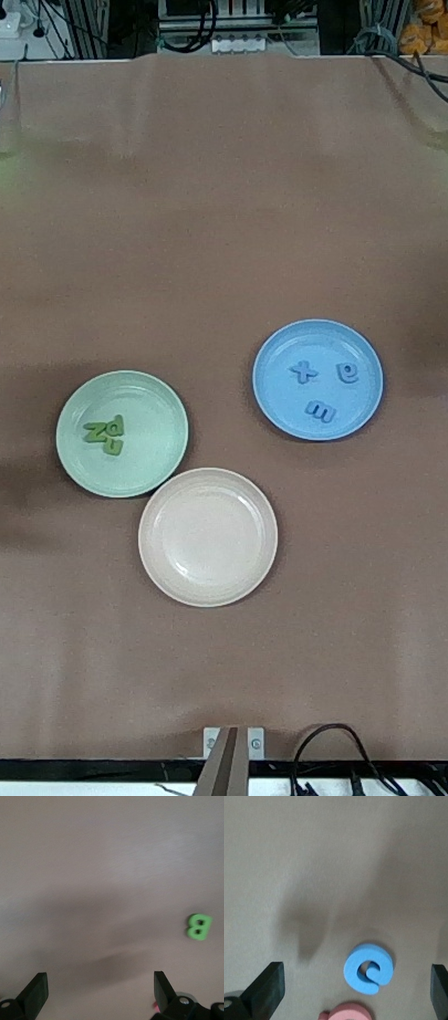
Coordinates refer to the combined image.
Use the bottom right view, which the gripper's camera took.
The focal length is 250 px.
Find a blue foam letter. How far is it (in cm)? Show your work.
Location: (368, 968)
Opposite edges: (350, 986), (385, 951)
Apparent span = √((385 − 350)² + (986 − 951)²) = 49 px
Actual span ≈ 3.3 cm
Depth = focal length × actual span ÷ apparent span = 250 × 3.3 ÷ 49 = 16.8 cm
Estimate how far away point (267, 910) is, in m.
0.163
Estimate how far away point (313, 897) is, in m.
0.162
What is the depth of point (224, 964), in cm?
16.9
